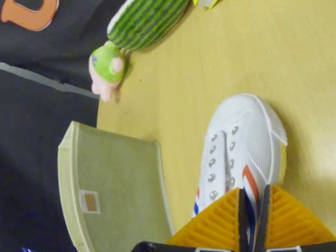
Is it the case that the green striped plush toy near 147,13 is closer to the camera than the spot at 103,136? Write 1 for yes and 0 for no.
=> 0
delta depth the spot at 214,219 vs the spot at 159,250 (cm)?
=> 3.1
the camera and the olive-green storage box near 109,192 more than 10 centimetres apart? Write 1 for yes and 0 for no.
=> 1
